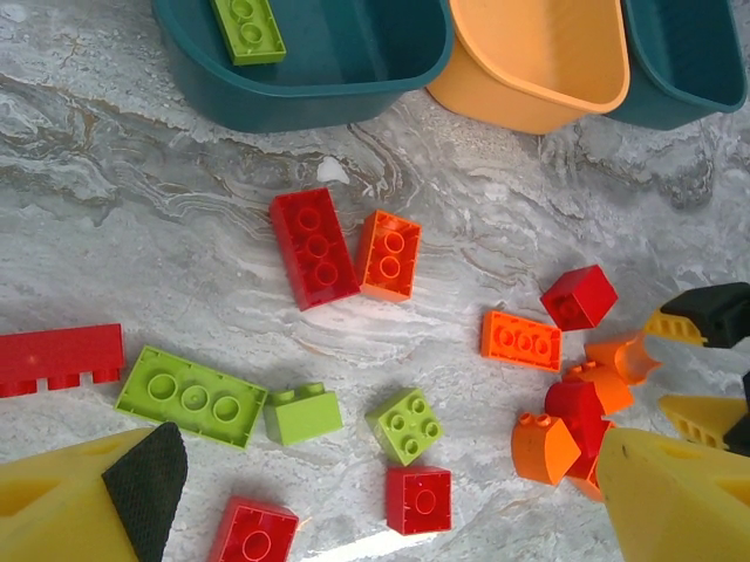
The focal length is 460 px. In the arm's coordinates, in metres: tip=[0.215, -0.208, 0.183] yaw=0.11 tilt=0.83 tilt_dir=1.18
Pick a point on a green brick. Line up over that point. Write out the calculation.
Green brick: pixel (212, 404)
Spot straight below the gripper: (241, 423)
Gap right in the picture ≈ -0.014 m
Gap up in the picture ≈ 0.010 m
Picture right, in the arm's axes = (cos(yaw), sin(yaw)) = (cos(0.11), sin(0.11)) = (0.994, 0.110)
Picture up, in the arm's axes = (-sin(yaw), cos(yaw)) = (-0.110, 0.994)
Move = gap right · picture right + gap up · picture up = -0.014 · (0.994, 0.110) + 0.010 · (-0.110, 0.994) = (-0.015, 0.008) m
New position = tip + move = (0.215, -0.208) + (-0.015, 0.008) = (0.200, -0.200) m
Distance to move = √((-0.015)² + 0.008²) = 0.017 m
Lined up before moving (within 0.02 m)? 0.017 < 0.02, so yes
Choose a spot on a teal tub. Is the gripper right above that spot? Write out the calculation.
Teal tub: pixel (358, 53)
Spot straight below the gripper: (241, 423)
Gap right in the picture ≈ 0.059 m
Gap up in the picture ≈ 0.241 m
Picture right, in the arm's axes = (cos(yaw), sin(yaw)) = (cos(0.11), sin(0.11)) = (0.994, 0.110)
Picture up, in the arm's axes = (-sin(yaw), cos(yaw)) = (-0.110, 0.994)
Move = gap right · picture right + gap up · picture up = 0.059 · (0.994, 0.110) + 0.241 · (-0.110, 0.994) = (0.032, 0.246) m
New position = tip + move = (0.215, -0.208) + (0.032, 0.246) = (0.247, 0.038) m
Distance to move = √(0.032² + 0.246²) = 0.248 m
Lined up (within 0.02 m)? 0.248 ≥ 0.02, so no
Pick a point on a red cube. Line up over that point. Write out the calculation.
Red cube: pixel (581, 297)
Spot straight below the gripper: (241, 423)
Gap right in the picture ≈ 0.224 m
Gap up in the picture ≈ 0.081 m
Picture right, in the arm's axes = (cos(yaw), sin(yaw)) = (cos(0.11), sin(0.11)) = (0.994, 0.110)
Picture up, in the arm's axes = (-sin(yaw), cos(yaw)) = (-0.110, 0.994)
Move = gap right · picture right + gap up · picture up = 0.224 · (0.994, 0.110) + 0.081 · (-0.110, 0.994) = (0.214, 0.105) m
New position = tip + move = (0.215, -0.208) + (0.214, 0.105) = (0.429, -0.103) m
Distance to move = √(0.214² + 0.105²) = 0.238 m
Lined up before moving (within 0.02 m)? 0.238 ≥ 0.02, so no
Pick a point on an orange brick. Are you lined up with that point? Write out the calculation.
Orange brick: pixel (545, 451)
Spot straight below the gripper: (241, 423)
Gap right in the picture ≈ 0.182 m
Gap up in the picture ≈ -0.020 m
Picture right, in the arm's axes = (cos(yaw), sin(yaw)) = (cos(0.11), sin(0.11)) = (0.994, 0.110)
Picture up, in the arm's axes = (-sin(yaw), cos(yaw)) = (-0.110, 0.994)
Move = gap right · picture right + gap up · picture up = 0.182 · (0.994, 0.110) + (-0.020) · (-0.110, 0.994) = (0.183, 0.000) m
New position = tip + move = (0.215, -0.208) + (0.183, 0.000) = (0.398, -0.208) m
Distance to move = √(0.183² + 0.000²) = 0.183 m
Lined up (within 0.02 m)? 0.183 ≥ 0.02, so no
